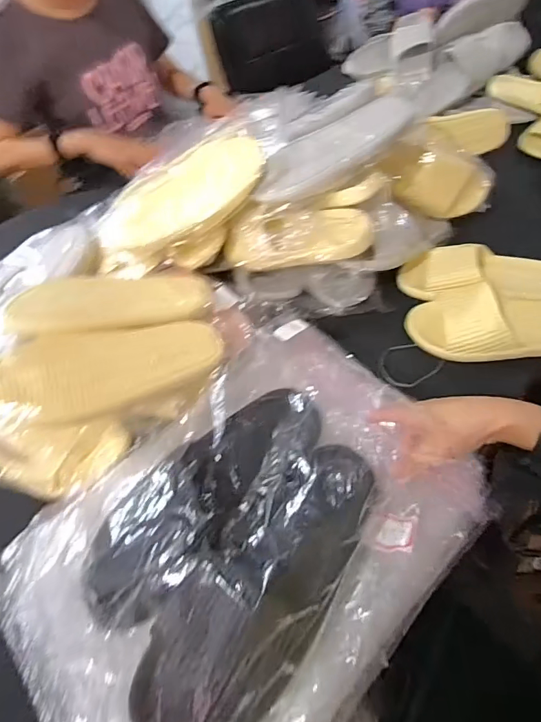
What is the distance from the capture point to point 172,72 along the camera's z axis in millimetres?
1216

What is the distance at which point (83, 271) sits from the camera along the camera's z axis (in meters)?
0.710

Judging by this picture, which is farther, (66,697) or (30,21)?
(30,21)

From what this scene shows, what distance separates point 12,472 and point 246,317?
0.321 m

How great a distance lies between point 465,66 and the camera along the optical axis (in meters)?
0.905

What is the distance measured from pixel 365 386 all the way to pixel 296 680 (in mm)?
278

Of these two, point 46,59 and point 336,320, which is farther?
point 46,59

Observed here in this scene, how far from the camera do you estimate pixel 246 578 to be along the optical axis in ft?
1.308

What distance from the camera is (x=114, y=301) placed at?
1.927 feet

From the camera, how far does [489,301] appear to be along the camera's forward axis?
55.5 cm

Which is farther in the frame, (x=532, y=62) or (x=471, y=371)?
(x=532, y=62)

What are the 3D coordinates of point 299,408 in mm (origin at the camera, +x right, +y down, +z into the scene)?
(31, 43, 460)

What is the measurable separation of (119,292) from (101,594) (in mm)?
332

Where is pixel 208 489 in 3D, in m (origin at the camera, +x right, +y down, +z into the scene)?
(-0.053, 0.108, 0.436)

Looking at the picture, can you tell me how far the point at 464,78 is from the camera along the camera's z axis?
920mm

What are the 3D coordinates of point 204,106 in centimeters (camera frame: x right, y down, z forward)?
(-19.3, -72.9, 117.2)

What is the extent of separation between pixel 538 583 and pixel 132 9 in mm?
1516

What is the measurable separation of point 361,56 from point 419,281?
0.881 metres

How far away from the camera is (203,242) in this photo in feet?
2.187

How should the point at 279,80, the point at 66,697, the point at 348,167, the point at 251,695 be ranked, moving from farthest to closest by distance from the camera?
the point at 279,80 > the point at 348,167 > the point at 66,697 > the point at 251,695

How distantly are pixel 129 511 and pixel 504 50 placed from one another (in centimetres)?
125.3

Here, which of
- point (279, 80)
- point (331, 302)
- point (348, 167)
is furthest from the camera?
point (279, 80)

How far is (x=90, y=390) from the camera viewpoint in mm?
517
